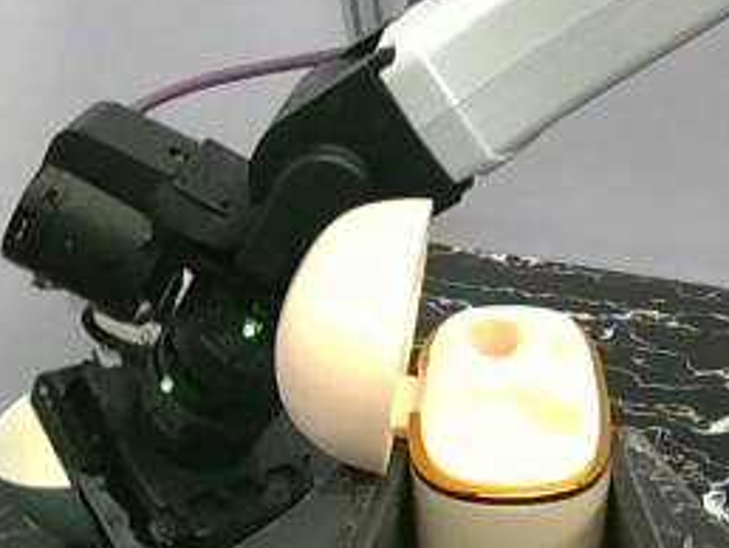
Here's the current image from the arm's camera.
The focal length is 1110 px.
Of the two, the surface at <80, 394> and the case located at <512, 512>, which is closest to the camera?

the case located at <512, 512>

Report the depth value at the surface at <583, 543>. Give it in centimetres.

around 11.6 centimetres

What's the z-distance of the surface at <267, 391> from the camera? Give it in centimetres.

around 43.9 centimetres

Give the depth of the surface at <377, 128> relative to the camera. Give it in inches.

around 14.8 inches

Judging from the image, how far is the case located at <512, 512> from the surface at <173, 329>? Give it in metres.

around 0.347 metres

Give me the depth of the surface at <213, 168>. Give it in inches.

around 16.5 inches

